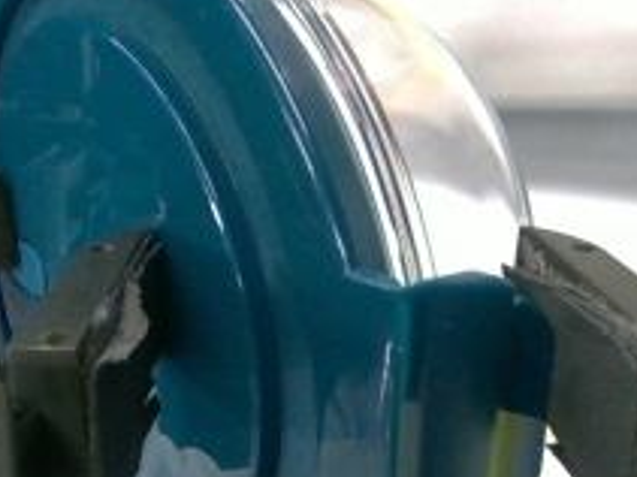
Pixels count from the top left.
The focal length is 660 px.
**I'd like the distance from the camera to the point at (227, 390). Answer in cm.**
9 cm

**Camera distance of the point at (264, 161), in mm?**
77 mm

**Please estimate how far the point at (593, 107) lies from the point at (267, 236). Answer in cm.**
26 cm

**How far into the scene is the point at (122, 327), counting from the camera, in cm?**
8 cm

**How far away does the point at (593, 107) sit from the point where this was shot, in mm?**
301 mm

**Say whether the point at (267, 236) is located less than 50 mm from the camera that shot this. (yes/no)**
no

